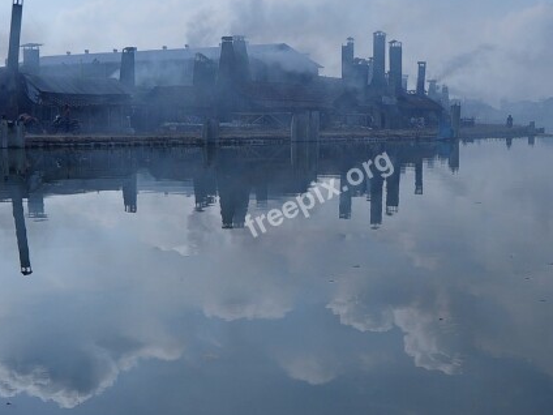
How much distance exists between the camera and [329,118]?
75678mm

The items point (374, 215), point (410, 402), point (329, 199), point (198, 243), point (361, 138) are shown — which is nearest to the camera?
point (410, 402)

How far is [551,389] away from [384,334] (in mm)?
2204

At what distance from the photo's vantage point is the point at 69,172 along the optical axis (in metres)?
28.6

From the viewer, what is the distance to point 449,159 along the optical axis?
4099cm

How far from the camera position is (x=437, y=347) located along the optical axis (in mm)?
7949

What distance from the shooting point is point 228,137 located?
5089 centimetres

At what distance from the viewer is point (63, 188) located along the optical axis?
23.4m

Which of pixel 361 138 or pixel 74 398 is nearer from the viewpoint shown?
pixel 74 398

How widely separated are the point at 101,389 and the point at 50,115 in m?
51.4

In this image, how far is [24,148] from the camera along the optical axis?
4101 cm

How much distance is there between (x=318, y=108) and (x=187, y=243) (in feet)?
199

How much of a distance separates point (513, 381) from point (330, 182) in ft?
64.5

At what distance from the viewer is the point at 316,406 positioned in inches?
253

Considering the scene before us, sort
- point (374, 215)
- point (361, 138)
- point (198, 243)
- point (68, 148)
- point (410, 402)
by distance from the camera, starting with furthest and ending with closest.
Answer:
point (361, 138)
point (68, 148)
point (374, 215)
point (198, 243)
point (410, 402)

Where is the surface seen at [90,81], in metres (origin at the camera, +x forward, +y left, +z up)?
(60.64, 14.50, 9.87)

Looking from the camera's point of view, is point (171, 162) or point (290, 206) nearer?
point (290, 206)

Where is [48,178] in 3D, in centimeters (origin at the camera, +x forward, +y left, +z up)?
(2637, 773, 99)

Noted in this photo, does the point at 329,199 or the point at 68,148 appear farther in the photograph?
the point at 68,148

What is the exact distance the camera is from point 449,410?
628 centimetres

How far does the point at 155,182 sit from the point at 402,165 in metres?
14.0

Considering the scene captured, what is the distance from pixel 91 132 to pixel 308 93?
2557 centimetres

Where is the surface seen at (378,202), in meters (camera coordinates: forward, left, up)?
(20.56, -2.85, 0.13)
